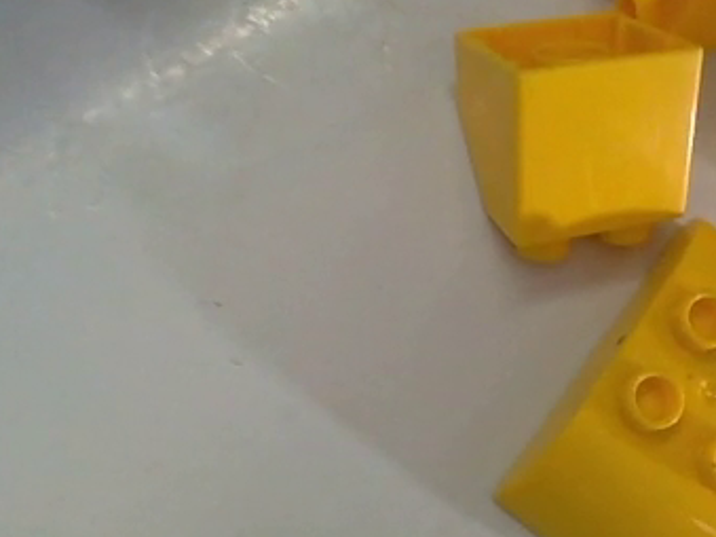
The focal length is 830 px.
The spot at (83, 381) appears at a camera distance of 137 mm.
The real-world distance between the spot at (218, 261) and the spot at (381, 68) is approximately 47 mm.
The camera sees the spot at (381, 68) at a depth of 157 mm.
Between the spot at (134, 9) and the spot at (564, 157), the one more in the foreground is the spot at (564, 157).
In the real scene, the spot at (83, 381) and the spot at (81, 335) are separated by 8 mm, point to point.
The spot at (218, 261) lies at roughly 145 mm from the camera.
